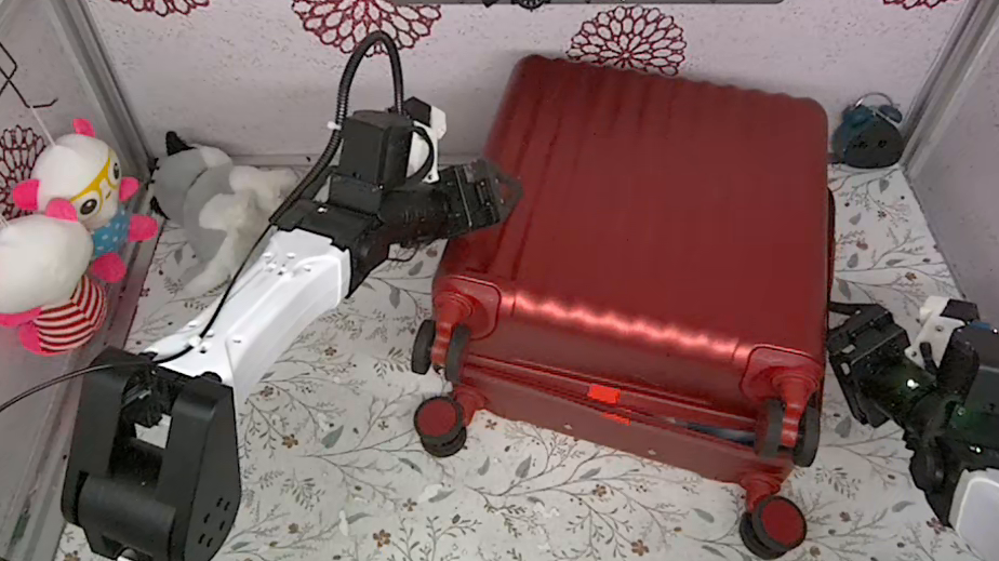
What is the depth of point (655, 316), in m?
0.792
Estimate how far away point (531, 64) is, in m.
1.027
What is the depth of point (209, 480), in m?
0.487
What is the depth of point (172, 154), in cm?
112.8
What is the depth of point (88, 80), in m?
1.115
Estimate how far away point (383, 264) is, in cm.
68.7
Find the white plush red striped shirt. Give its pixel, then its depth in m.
(29, 271), 0.867 m
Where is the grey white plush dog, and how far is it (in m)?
(198, 188), 1.076 m
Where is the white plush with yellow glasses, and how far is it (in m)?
(76, 177), 0.952 m
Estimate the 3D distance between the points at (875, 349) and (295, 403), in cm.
64.8
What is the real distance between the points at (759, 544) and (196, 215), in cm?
77.2
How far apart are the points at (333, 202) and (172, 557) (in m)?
0.327
